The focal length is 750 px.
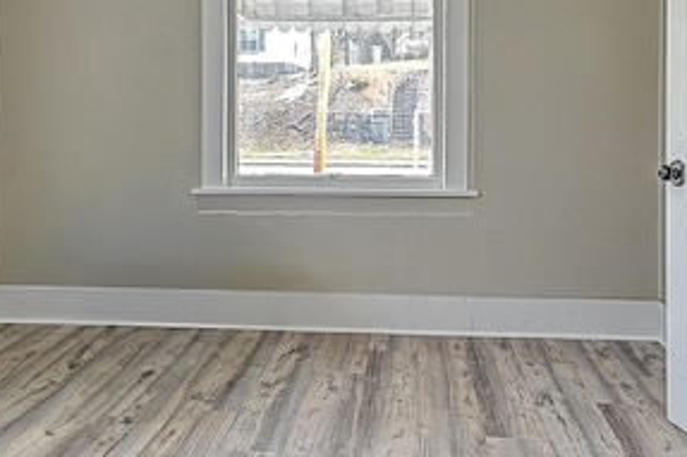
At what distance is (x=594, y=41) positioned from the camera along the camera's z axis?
135 inches

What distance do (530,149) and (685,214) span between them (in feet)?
3.52

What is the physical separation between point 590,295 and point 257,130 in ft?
5.93

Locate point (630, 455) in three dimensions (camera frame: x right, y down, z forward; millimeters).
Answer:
(921, 711, 2511)

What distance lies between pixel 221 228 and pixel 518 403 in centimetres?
166

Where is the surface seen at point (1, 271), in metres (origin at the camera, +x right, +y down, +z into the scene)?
(-1.75, 0.20, 3.92)

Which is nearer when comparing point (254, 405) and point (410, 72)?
point (254, 405)

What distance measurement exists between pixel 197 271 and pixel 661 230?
2254mm

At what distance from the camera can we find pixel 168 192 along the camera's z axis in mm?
3763

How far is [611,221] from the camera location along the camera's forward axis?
3.57 meters

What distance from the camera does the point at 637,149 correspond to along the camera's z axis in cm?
350

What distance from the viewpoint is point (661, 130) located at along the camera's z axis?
345 centimetres

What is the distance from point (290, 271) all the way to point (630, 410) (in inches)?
65.6

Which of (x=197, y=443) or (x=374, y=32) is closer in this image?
(x=197, y=443)

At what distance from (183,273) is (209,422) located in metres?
1.20

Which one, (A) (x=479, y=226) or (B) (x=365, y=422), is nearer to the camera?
(B) (x=365, y=422)

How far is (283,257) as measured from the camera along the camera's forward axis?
12.4 ft

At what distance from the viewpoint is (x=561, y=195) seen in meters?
3.58

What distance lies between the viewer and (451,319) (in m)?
3.71

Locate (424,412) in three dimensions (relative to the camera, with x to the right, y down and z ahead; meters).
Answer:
(0.30, 0.65, 2.84)

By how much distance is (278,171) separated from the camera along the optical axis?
375cm
